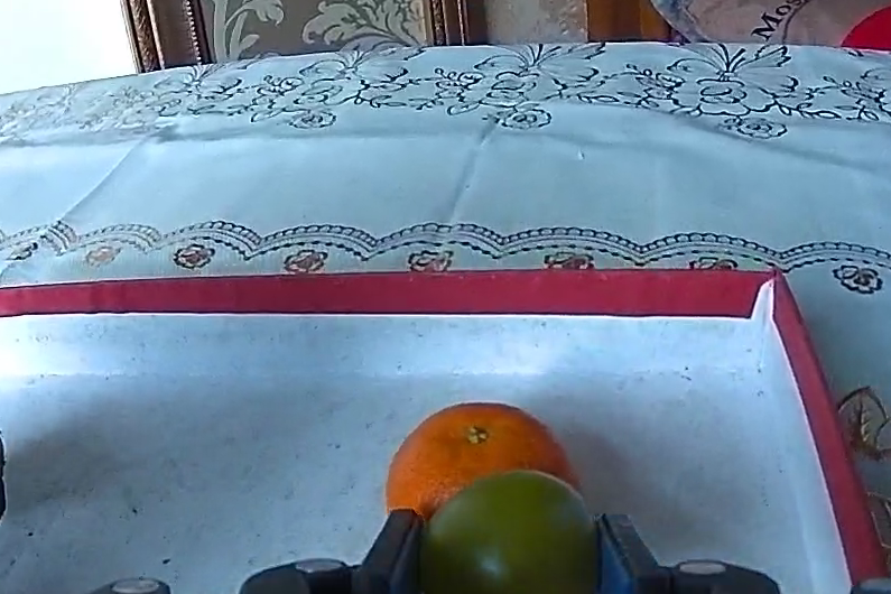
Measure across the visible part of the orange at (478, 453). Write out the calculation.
Physical size ≈ 3.8 cm
Opposite edges: (388, 472), (555, 437)
Size in pixels = sqrt((555 - 388)^2 + (472 - 437)^2) = 171 px
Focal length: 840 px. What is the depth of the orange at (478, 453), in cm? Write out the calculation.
Distance from the camera = focal length * physical size / size in pixels = 840 * 3.8 / 171 = 18.7 cm
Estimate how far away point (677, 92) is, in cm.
45.4
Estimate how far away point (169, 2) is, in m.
0.803
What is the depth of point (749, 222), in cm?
32.6
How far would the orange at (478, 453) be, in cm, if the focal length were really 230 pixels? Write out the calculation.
Distance from the camera = focal length * physical size / size in pixels = 230 * 3.8 / 171 = 5.1 cm
